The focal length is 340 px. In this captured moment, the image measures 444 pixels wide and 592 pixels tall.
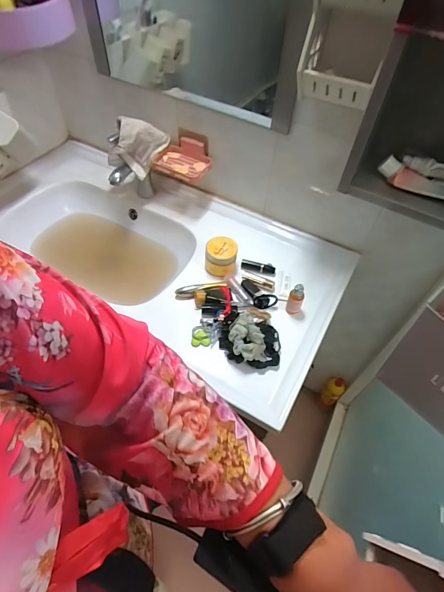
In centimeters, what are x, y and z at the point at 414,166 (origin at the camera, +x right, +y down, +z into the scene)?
(31.0, -20.8, 55.2)

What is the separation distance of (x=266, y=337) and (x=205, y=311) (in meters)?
0.136

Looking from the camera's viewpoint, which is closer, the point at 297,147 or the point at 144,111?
the point at 297,147

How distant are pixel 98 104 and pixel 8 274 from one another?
82.3 centimetres

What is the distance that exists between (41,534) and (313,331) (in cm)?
55.6

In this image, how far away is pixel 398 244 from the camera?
0.729m

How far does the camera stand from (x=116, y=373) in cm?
23.8

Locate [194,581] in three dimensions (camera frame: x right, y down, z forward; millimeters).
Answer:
(-87, 899, 1082)

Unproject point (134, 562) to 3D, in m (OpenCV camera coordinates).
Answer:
(-0.073, 0.223, 0.288)

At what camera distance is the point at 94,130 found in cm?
92.9

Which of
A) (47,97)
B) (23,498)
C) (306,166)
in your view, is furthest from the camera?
(47,97)

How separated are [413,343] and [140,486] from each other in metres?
0.257

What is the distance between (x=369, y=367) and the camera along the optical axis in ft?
3.382

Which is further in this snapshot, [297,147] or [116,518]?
[297,147]

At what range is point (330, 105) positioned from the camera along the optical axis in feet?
1.766

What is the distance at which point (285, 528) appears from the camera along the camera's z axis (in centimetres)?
23.8

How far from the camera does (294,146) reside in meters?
0.715

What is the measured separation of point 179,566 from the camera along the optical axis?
1.116 metres

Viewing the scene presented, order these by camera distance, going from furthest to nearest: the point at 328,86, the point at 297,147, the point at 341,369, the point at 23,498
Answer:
the point at 341,369
the point at 297,147
the point at 328,86
the point at 23,498

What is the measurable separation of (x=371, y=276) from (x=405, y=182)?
0.280 meters

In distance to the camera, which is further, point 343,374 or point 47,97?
point 343,374

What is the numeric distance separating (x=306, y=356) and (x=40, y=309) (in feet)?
1.698

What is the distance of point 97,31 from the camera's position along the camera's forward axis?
0.715 metres
